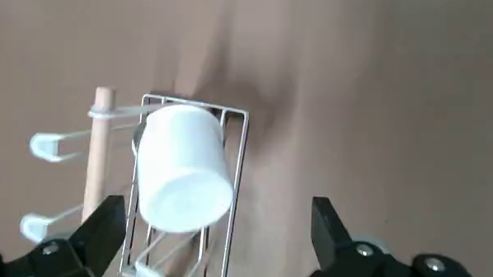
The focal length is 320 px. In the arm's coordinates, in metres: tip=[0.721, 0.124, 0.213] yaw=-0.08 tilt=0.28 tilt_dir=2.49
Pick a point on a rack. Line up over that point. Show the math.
Rack: pixel (237, 168)
Spot straight below the gripper: (277, 147)
Error right in the image ≈ -0.044 m
Error up in the image ≈ -0.025 m
Image right, in the arm's axes = (cos(yaw), sin(yaw)) = (cos(-0.08), sin(-0.08)) = (0.997, -0.080)
Image up, in the arm's axes = (-sin(yaw), cos(yaw)) = (0.080, 0.997)
Move = error right × image right + error up × image up = -0.044 × (0.997, -0.080) + (-0.025) × (0.080, 0.997) = (-0.046, -0.021) m
New position = tip + move = (0.721, 0.124) + (-0.046, -0.021) = (0.675, 0.103) m
Length of the move = √((-0.046)² + (-0.021)²) = 0.051 m
Already lined up (within 0.02 m)? 0.051 ≥ 0.02, so no
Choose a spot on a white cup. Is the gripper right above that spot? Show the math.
White cup: pixel (185, 171)
Spot straight below the gripper: (277, 147)
Error right in the image ≈ -0.035 m
Error up in the image ≈ 0.005 m, ignoring height (the point only appears below the landing spot because of the viewpoint)
Image right, in the arm's axes = (cos(yaw), sin(yaw)) = (cos(-0.08), sin(-0.08)) = (0.997, -0.080)
Image up, in the arm's axes = (-sin(yaw), cos(yaw)) = (0.080, 0.997)
Move = error right × image right + error up × image up = -0.035 × (0.997, -0.080) + 0.005 × (0.080, 0.997) = (-0.034, 0.008) m
New position = tip + move = (0.721, 0.124) + (-0.034, 0.008) = (0.687, 0.132) m
Length of the move = √((-0.034)² + 0.008²) = 0.035 m
Lined up (within 0.02 m)? 0.035 ≥ 0.02, so no
